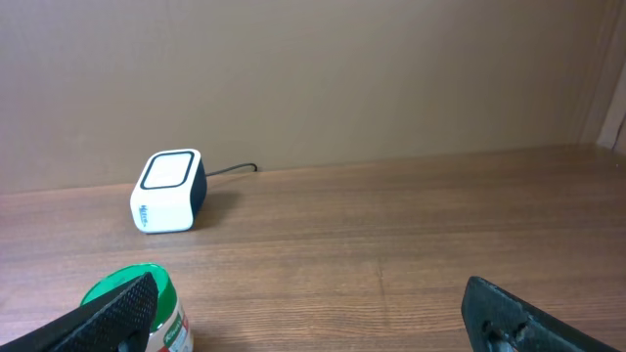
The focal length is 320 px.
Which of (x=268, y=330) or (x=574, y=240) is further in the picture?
(x=574, y=240)

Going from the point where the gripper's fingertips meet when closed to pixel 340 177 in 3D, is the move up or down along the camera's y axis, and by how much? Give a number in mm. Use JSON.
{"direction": "up", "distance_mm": 30}

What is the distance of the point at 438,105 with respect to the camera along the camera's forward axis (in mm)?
585

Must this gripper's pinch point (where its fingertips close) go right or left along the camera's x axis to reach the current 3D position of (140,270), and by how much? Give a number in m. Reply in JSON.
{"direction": "left", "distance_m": 0.143}

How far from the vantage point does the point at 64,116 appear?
59.8 cm

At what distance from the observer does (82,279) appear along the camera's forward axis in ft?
1.305

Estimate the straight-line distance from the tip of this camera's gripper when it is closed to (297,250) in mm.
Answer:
320

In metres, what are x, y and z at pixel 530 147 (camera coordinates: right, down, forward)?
(0.436, -0.055, 0.622)

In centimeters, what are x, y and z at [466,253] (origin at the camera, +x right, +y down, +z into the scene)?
(18.4, 9.3, 37.1)

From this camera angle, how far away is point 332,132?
610mm

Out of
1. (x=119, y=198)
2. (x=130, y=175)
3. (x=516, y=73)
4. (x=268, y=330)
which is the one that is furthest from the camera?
(x=130, y=175)

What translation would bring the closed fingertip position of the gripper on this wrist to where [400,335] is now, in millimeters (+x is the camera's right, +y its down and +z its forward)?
(81, 110, 188)

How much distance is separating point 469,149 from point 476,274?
1.162ft

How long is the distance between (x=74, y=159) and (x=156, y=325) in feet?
1.833

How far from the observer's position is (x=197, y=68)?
55.7 cm

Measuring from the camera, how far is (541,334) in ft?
0.210

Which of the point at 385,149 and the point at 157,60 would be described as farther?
the point at 385,149

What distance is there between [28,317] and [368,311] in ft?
1.215

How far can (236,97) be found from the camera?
22.83 inches

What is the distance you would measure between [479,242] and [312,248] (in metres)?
0.206

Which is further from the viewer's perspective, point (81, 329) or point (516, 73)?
point (516, 73)

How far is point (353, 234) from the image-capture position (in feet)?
1.400

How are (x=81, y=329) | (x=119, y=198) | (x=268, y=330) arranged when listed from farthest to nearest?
(x=119, y=198) → (x=268, y=330) → (x=81, y=329)

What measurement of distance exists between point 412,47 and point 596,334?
0.451 m

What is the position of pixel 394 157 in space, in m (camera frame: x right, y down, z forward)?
(0.169, -0.034, 0.635)

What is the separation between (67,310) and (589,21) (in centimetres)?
85.3

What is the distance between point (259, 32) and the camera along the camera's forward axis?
1.736 ft
